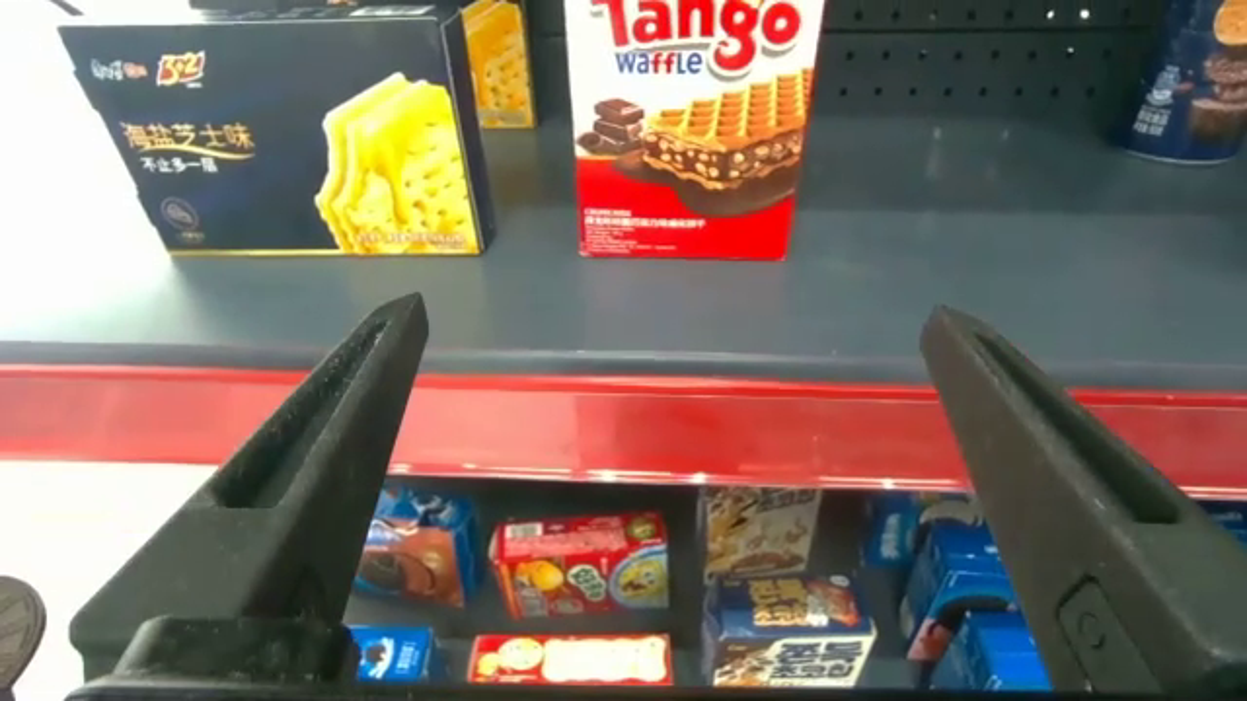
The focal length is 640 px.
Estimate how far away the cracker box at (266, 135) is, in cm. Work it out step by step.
True size ≈ 16.8 cm
Opposite edges: (113, 140), (477, 129)
Size in pixels = √((477 - 113)² + (140 - 129)²) = 364 px
Depth = focal length · true size / size in pixels = 640 · 16.8 / 364 = 29.5 cm
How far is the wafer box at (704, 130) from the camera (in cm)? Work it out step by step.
True size ≈ 9.6 cm
Opposite edges: (573, 130), (807, 130)
Size in pixels = 807 - 573 = 234 px
Depth = focal length · true size / size in pixels = 640 · 9.6 / 234 = 26.3 cm
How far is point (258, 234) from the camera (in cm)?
31.1
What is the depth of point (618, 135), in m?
0.264
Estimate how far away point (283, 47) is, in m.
0.253
